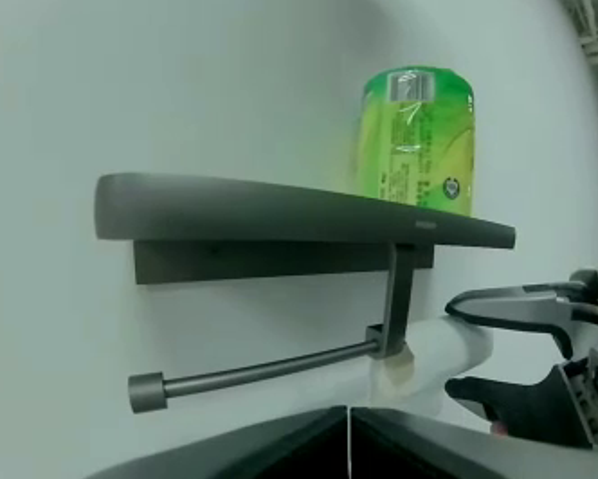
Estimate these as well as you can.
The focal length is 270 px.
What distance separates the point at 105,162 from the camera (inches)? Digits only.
6.1
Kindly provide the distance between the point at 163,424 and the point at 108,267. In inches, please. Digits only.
4.5
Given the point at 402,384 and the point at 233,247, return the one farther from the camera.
point at 233,247
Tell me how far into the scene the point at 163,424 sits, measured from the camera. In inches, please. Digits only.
6.3
